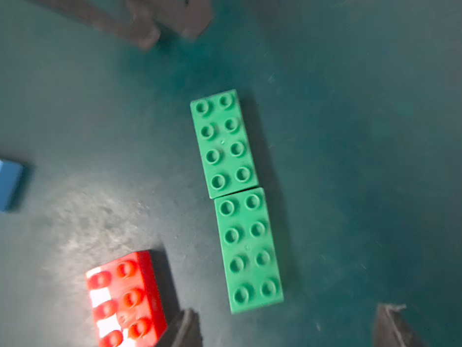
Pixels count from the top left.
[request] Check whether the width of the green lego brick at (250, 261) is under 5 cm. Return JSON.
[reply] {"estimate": true}
